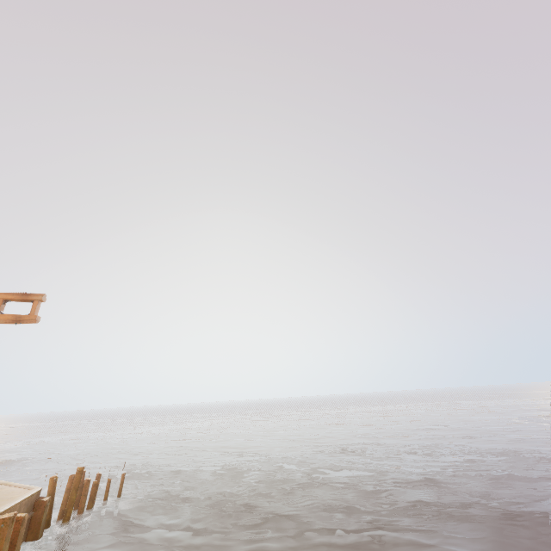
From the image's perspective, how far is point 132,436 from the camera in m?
53.0

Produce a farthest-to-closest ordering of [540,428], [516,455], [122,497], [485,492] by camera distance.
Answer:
[540,428] > [516,455] > [122,497] > [485,492]

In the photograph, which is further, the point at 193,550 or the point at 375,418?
the point at 375,418

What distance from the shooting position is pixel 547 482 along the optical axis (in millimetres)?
15711

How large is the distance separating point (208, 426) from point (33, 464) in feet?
124

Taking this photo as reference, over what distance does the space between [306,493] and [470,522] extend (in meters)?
8.24

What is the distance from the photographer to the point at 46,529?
11289 mm

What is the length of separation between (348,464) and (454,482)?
26.2 feet

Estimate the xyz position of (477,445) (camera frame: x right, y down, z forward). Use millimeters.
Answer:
(19328, 16278, 26375)

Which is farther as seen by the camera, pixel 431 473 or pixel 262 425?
pixel 262 425

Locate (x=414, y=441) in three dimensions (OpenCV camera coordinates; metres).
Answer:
(15.36, 18.31, 30.44)

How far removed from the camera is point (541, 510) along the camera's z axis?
40.7 feet

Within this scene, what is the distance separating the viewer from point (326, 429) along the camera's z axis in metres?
45.5

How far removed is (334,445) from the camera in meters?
30.8

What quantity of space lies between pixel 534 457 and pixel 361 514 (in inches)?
698

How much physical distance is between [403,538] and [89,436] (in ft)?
225

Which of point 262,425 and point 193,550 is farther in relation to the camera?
point 262,425

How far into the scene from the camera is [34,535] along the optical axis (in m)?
10.4

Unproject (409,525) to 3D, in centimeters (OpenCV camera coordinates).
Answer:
(570, 1065, 1173)

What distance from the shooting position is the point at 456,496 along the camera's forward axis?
47.7 ft

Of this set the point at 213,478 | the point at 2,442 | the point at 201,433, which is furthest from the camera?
the point at 2,442

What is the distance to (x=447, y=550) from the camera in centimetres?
978

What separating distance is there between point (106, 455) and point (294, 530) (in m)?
31.7
